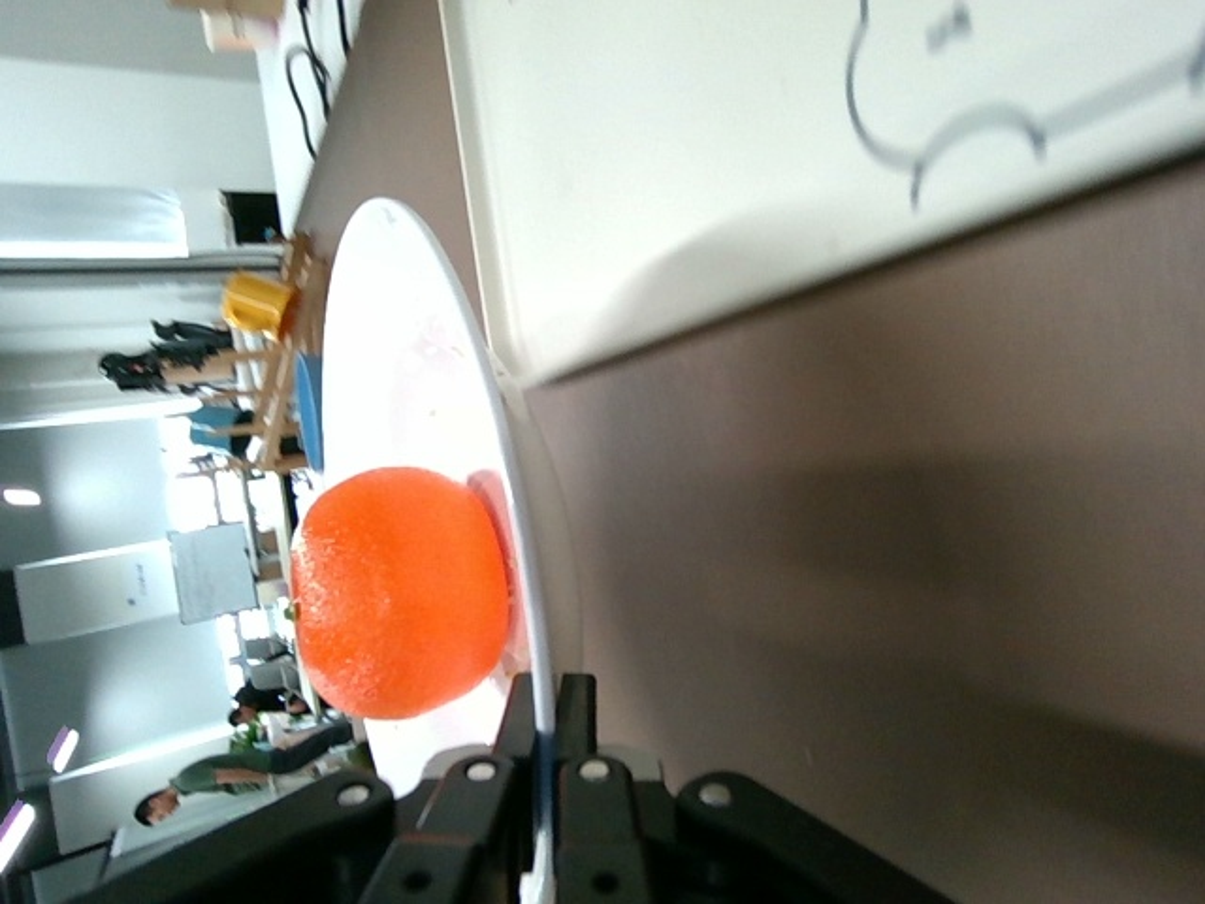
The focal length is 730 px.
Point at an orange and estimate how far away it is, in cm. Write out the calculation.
Location: (400, 565)
Endpoints: (391, 467), (410, 717)
Apparent size = sqrt((410 - 391)^2 + (717 - 467)^2) = 251 px
Physical size ≈ 6.6 cm
Depth = focal length * physical size / apparent size = 730 * 6.6 / 251 = 19.2 cm
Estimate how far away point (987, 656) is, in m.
0.174
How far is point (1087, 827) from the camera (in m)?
0.159
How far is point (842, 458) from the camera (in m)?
0.206
